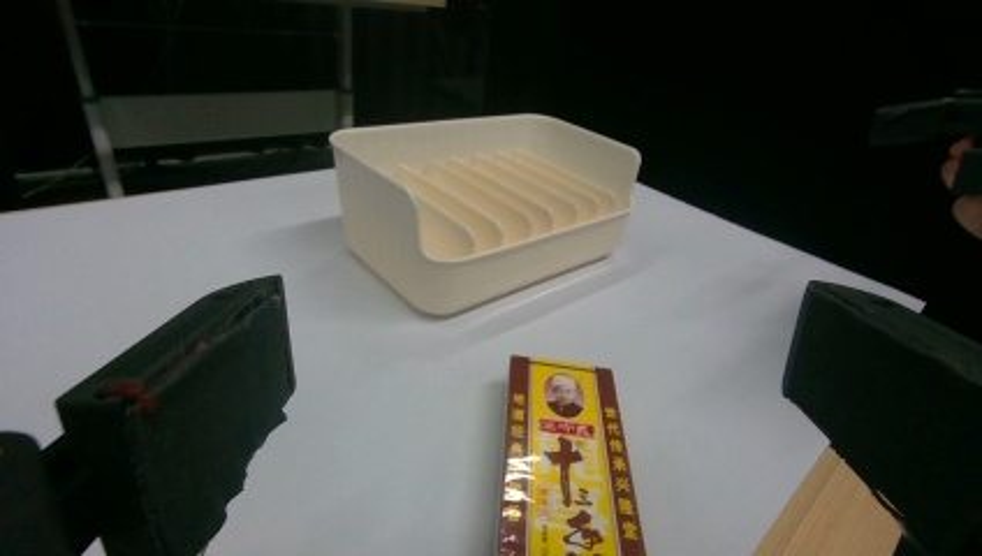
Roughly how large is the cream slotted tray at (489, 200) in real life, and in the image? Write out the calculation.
Physical size ≈ 24.6 cm
Edges: (343, 225), (632, 201)
Size in pixels = √((632 − 343)² + (225 − 201)²) = 290 px
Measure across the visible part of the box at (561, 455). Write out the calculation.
Physical size ≈ 5.8 cm
Edges: (503, 455), (626, 455)
Size in pixels = 626 − 503 = 123 px
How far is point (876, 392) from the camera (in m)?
0.07
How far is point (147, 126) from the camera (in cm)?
153.4
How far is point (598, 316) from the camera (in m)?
0.37
